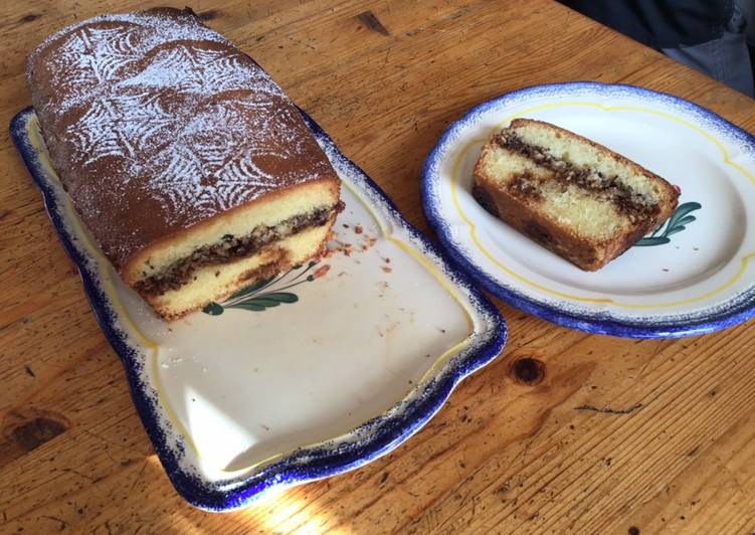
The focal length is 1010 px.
1. How much jaw opening does the cake loaf near (181, 156) require in centimetres?
11.2
2. Give me the width of the blue rimmed platter near (289, 346), please. Give it in centimetres.
17.0
3. If I'm looking through this camera, how far away is the cake loaf near (181, 156) in centimetres?
46.7
